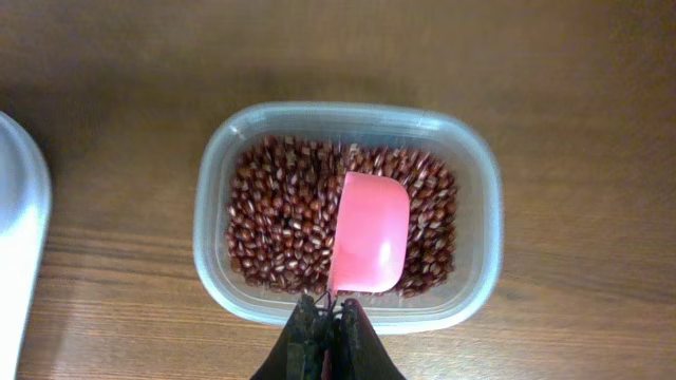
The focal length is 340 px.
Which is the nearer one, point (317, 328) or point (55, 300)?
point (317, 328)

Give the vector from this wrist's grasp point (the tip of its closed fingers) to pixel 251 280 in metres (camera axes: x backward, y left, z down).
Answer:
(-0.097, 0.046, 0.016)

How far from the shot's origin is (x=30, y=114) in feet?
0.847

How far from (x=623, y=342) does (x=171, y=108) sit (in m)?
0.376

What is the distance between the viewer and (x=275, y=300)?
0.185m

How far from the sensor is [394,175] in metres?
0.213

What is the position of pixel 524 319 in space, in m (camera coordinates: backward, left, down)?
(-0.245, -0.137, 0.094)

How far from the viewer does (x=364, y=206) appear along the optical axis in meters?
0.105

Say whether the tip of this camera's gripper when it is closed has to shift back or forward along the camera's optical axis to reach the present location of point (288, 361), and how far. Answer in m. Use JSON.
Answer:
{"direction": "back", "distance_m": 0.034}

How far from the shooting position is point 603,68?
0.277m

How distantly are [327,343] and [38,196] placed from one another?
252 millimetres

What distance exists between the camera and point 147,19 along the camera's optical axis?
0.894 ft

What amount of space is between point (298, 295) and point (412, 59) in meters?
0.199

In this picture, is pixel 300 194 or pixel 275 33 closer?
pixel 300 194

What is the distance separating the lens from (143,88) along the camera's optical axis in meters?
0.264

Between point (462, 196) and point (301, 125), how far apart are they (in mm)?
104

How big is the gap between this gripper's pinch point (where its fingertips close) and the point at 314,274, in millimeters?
105

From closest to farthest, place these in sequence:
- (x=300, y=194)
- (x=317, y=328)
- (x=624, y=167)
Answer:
(x=317, y=328), (x=300, y=194), (x=624, y=167)

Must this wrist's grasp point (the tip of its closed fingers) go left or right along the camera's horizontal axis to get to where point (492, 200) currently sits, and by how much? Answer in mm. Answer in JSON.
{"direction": "right", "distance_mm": 84}

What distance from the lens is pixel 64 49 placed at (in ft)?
0.875

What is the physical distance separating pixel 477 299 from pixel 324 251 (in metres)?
0.086

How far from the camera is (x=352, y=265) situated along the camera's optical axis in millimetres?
102

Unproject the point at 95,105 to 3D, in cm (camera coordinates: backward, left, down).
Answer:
(-26.1, 18.4, -6.5)

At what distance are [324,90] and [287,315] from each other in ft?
0.557

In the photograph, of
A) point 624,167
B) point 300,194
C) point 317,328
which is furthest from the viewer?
point 624,167

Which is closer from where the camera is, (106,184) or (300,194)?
(300,194)

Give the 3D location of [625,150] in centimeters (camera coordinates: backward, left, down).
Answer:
(-26.7, -22.9, -3.1)
